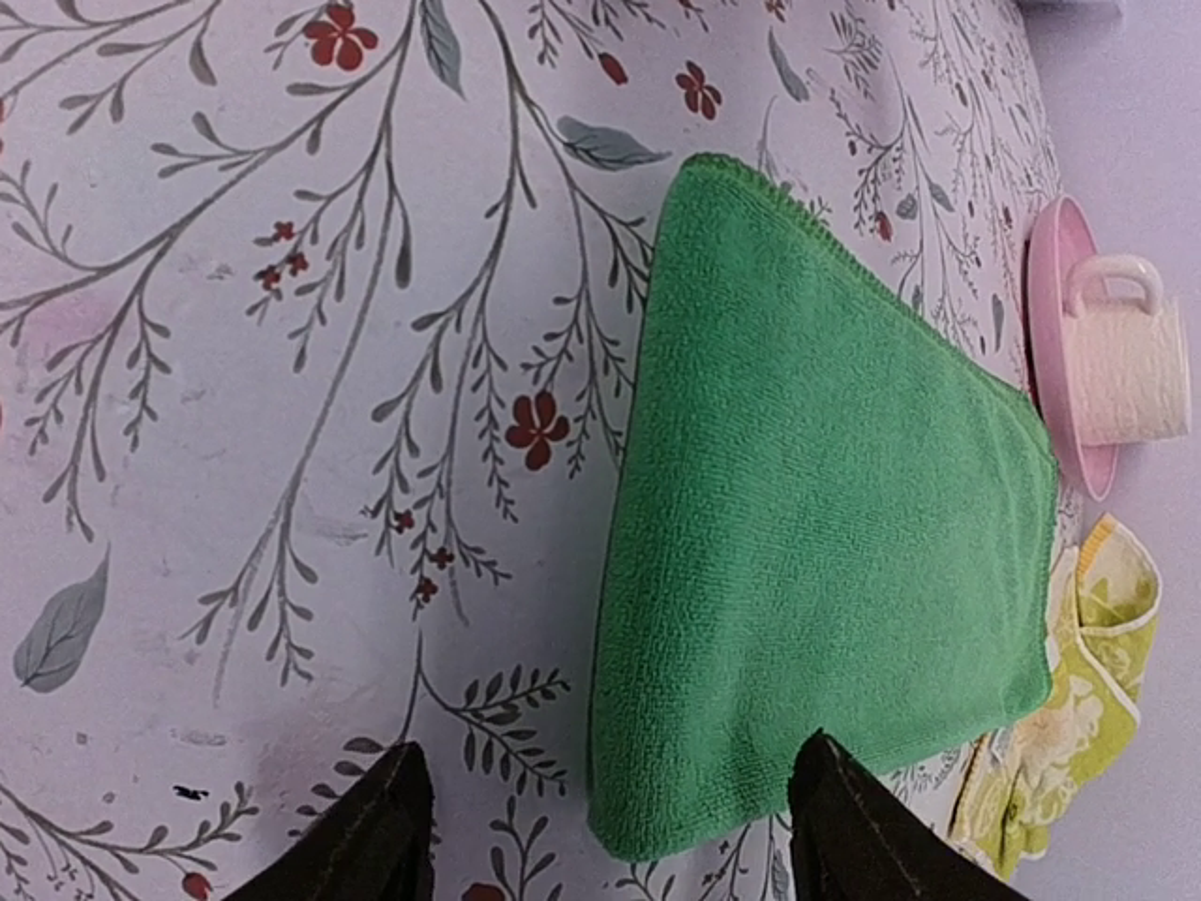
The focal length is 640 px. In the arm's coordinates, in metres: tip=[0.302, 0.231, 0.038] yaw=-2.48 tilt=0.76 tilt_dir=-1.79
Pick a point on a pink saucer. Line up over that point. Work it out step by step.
Pink saucer: at (1078, 460)
Spot straight below the gripper: (516, 713)
Offset right in the picture ~ 0.323 m
Offset up in the picture ~ 0.041 m
Picture right, in the arm's axes = (cos(yaw), sin(yaw)) = (cos(-2.48), sin(-2.48)) = (-0.789, -0.614)
Picture up, in the arm's axes = (-sin(yaw), cos(yaw)) = (0.614, -0.789)
Move = offset right * picture right + offset up * picture up = 0.323 * (-0.789, -0.614) + 0.041 * (0.614, -0.789) = (-0.230, -0.231) m
Goal = tip + move = (0.302, 0.231) + (-0.230, -0.231) = (0.072, 0.000) m
Distance to move = sqrt((-0.230)**2 + (-0.231)**2) = 0.326 m
Lined up to begin with (within 0.02 m)? 0.326 >= 0.02, so no
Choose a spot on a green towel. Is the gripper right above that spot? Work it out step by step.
Green towel: at (836, 517)
Spot straight below the gripper: (516, 713)
Offset right in the picture ~ 0.083 m
Offset up in the picture ~ 0.034 m
Picture right, in the arm's axes = (cos(yaw), sin(yaw)) = (cos(-2.48), sin(-2.48)) = (-0.789, -0.614)
Picture up, in the arm's axes = (-sin(yaw), cos(yaw)) = (0.614, -0.789)
Move = offset right * picture right + offset up * picture up = 0.083 * (-0.789, -0.614) + 0.034 * (0.614, -0.789) = (-0.045, -0.078) m
Goal = tip + move = (0.302, 0.231) + (-0.045, -0.078) = (0.257, 0.153) m
Distance to move = sqrt((-0.045)**2 + (-0.078)**2) = 0.090 m
Lined up (within 0.02 m)? 0.090 >= 0.02, so no
